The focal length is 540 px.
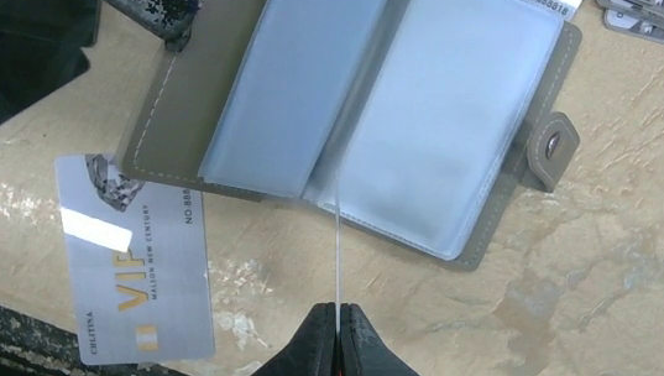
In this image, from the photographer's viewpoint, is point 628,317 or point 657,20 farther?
point 628,317

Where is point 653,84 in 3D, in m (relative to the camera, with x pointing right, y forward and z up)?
(0.130, 0.216, 0.042)

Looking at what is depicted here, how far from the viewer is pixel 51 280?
213 mm

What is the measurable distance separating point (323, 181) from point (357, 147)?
18 mm

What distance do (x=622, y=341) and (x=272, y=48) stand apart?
0.645 ft

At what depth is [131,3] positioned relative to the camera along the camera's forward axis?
12.6 cm

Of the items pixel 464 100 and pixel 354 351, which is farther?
pixel 464 100

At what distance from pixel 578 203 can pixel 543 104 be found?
0.046 meters

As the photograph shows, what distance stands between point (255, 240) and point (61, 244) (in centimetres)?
7.5

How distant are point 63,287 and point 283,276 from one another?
0.286 ft

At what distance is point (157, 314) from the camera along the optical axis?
0.216m

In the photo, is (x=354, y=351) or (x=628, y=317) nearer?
(x=354, y=351)

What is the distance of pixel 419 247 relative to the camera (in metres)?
0.207

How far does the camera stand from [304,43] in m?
0.169

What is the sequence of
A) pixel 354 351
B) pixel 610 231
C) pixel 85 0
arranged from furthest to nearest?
pixel 610 231 > pixel 85 0 > pixel 354 351

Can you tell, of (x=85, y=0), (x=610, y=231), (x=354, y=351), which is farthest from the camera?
(x=610, y=231)

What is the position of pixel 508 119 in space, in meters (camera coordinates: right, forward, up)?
(0.067, 0.205, 0.026)

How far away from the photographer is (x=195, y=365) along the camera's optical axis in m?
0.220

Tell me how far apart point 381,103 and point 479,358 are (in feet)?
0.387

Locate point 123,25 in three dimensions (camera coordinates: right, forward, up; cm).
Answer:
(-7.6, 20.1, 5.9)

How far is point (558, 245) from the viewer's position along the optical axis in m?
0.223

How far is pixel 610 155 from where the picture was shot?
8.62 inches

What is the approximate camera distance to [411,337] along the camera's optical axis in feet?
0.737
